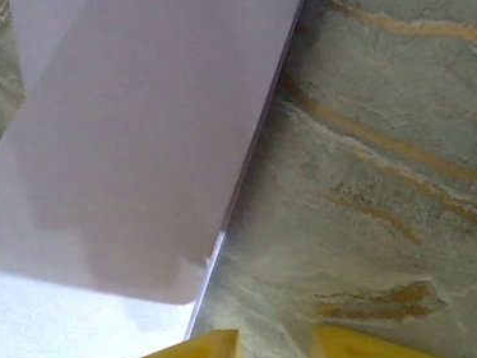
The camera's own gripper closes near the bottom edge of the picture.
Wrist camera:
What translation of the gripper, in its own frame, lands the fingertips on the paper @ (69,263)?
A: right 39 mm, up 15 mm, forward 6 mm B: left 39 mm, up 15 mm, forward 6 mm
B
